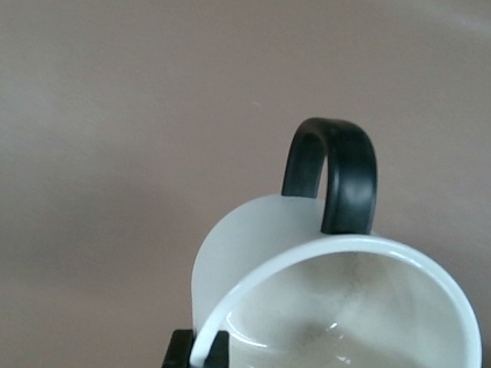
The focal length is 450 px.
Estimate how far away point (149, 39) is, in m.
0.422
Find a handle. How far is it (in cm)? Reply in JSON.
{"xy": [335, 139], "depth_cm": 14.1}
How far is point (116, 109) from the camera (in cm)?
42.5
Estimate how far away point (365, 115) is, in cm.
43.1
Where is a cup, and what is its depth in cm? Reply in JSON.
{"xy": [335, 310], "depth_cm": 21.5}
